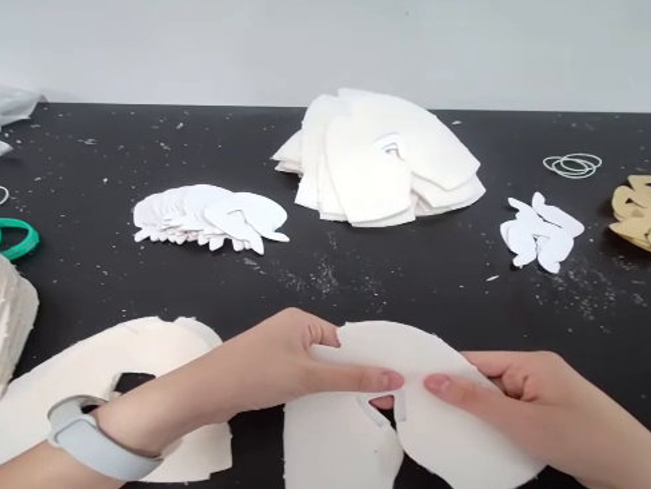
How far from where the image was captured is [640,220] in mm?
419

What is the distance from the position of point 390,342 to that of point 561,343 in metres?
0.159

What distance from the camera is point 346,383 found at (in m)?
0.211

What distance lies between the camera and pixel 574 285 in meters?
0.354

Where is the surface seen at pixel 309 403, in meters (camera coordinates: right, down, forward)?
(-0.009, 0.125, 0.229)

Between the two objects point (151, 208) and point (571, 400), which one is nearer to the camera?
point (571, 400)

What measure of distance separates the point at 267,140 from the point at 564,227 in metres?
0.339

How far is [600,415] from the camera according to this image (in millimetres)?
183

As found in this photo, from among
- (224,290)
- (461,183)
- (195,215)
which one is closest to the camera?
(224,290)

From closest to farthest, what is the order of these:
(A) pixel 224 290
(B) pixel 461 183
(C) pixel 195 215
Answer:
(A) pixel 224 290, (C) pixel 195 215, (B) pixel 461 183

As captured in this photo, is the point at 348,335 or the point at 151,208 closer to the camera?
the point at 348,335

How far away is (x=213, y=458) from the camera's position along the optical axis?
0.216m

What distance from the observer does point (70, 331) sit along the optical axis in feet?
0.951

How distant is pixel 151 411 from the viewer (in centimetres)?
17.3

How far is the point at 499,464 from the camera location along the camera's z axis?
185 mm

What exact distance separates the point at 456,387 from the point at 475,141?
1.429 feet

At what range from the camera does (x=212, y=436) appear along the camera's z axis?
0.226 metres

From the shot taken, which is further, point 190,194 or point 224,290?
point 190,194

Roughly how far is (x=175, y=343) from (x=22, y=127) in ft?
1.406

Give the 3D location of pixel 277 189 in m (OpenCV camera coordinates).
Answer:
(-0.049, -0.070, 0.441)

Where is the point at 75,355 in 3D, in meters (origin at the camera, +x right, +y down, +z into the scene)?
(-0.175, 0.101, 0.271)

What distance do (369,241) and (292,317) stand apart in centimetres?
17.2

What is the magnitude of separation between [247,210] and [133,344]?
0.185m
